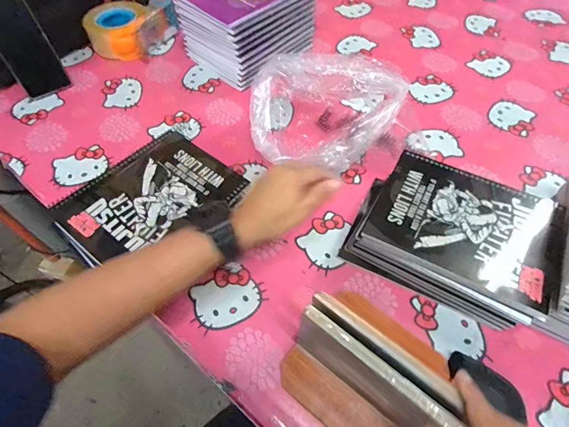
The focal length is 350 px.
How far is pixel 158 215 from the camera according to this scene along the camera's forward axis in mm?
443

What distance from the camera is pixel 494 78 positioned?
66.2cm

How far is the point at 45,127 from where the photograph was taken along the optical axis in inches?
23.15

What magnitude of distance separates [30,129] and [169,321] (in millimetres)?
424

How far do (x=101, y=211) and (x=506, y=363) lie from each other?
50.6 cm

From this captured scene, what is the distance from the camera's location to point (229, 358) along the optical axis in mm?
395

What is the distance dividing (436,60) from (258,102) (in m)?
0.41

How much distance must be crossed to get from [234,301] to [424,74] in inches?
21.49

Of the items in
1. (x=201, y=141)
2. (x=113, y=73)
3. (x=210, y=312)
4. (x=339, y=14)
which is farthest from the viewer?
(x=339, y=14)

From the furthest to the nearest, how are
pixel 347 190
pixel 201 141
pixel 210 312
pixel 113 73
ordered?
pixel 113 73 → pixel 201 141 → pixel 347 190 → pixel 210 312

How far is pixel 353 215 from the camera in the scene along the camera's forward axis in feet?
1.63

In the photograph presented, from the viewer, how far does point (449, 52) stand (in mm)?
708

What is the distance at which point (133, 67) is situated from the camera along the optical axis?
673mm

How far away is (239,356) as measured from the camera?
0.40 meters

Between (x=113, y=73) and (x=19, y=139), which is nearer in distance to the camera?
(x=19, y=139)

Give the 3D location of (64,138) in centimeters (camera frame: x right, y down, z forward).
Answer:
(-35.5, -12.1, 57.1)

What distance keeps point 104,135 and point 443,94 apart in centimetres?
59.0

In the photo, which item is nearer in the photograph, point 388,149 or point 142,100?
point 388,149

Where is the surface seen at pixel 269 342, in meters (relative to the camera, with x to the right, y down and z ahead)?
(-0.017, 0.147, 0.404)

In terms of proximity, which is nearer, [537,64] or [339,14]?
[537,64]

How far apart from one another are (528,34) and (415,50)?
0.841 feet

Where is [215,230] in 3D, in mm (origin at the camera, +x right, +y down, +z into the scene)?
(-67, 16, 339)

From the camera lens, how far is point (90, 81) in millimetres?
652
